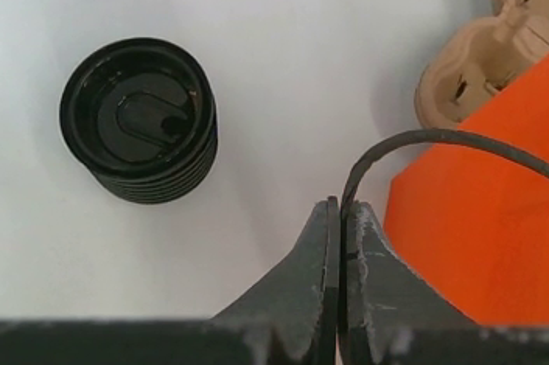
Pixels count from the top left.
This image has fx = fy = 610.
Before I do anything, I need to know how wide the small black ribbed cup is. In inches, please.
3.5

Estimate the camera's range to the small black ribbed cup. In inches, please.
14.9

